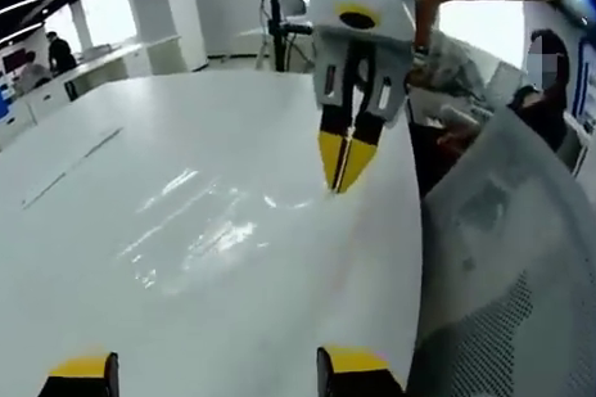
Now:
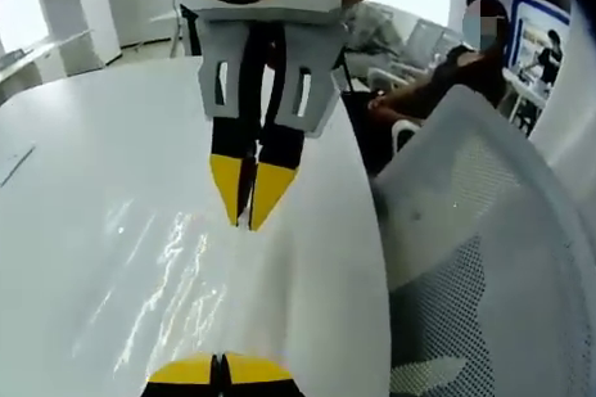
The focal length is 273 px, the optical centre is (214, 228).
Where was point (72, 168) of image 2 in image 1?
[155, 151]
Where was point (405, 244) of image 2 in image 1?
[443, 254]
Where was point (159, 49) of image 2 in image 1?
[245, 63]
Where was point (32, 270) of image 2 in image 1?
[104, 224]
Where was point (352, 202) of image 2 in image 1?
[401, 211]
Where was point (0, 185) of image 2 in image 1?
[84, 156]
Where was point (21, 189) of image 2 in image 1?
[104, 161]
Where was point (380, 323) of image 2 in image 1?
[409, 317]
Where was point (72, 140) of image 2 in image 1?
[158, 128]
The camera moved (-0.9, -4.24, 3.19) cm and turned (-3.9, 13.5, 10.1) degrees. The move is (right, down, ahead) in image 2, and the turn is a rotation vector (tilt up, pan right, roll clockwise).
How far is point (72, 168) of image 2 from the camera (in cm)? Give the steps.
Same point in image 1: (155, 151)
Lens distortion: too large to triangulate
Estimated depth ≈ 37.2 cm
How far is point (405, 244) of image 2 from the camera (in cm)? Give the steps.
Same point in image 1: (443, 254)
Lens distortion: too large to triangulate
Estimated depth ≈ 22.4 cm
